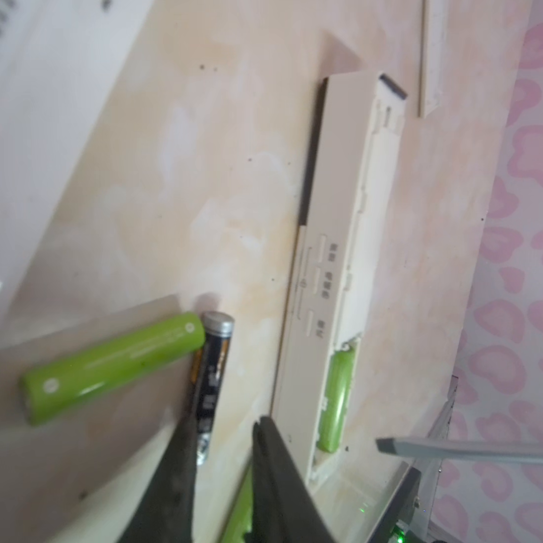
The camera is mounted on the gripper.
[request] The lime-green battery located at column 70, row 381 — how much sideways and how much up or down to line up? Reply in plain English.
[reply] 3.1 cm left and 3.3 cm up, roughly.
